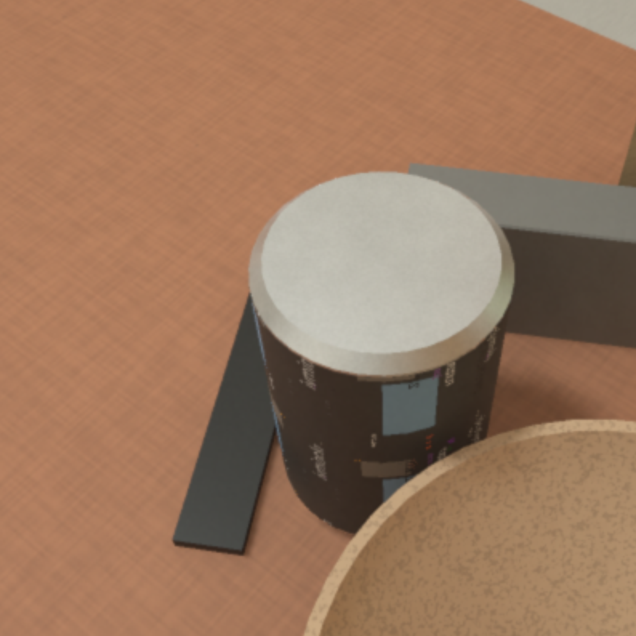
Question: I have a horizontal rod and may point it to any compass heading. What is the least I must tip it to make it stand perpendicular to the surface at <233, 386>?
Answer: approx. 90°

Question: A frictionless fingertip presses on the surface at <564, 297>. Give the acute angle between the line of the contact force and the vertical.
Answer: approx. 90°

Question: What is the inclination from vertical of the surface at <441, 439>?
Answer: approx. 0°

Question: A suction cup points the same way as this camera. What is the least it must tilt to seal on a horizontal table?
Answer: approx. 38°

